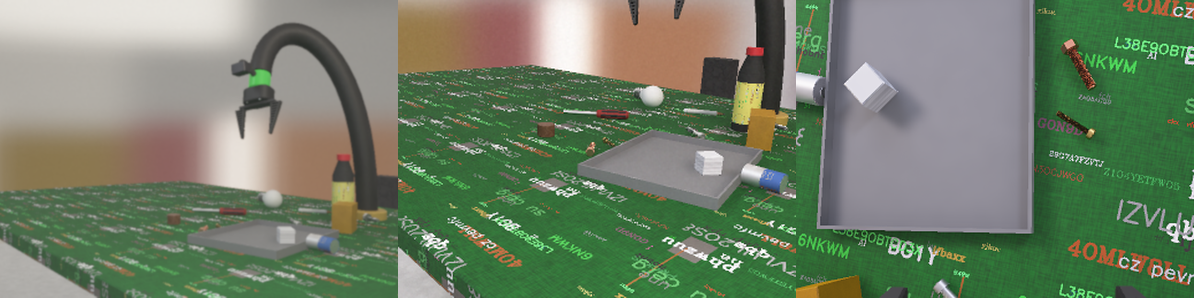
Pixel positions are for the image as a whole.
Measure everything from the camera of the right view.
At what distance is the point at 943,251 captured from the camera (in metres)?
0.331

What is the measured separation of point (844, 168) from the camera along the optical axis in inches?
14.15

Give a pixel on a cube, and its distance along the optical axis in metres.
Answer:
[870, 88], 0.337 metres

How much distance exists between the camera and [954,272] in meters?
0.327

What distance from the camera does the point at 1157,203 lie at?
0.994ft

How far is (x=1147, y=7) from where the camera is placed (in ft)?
1.085

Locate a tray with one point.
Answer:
(940, 105)
